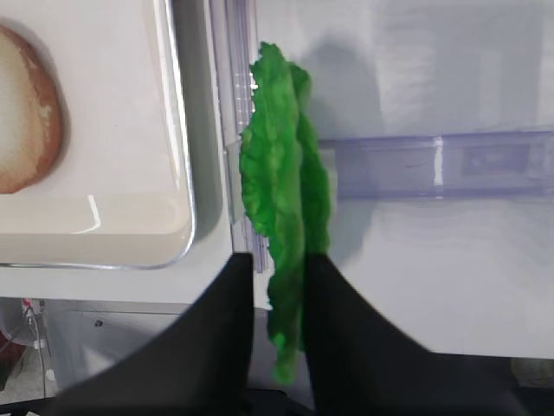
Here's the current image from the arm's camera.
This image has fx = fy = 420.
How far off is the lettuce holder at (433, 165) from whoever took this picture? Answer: 22.0 centimeters.
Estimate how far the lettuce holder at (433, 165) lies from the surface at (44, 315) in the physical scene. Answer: 56.7 centimeters.
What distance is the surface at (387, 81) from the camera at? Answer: 21.2 centimeters.
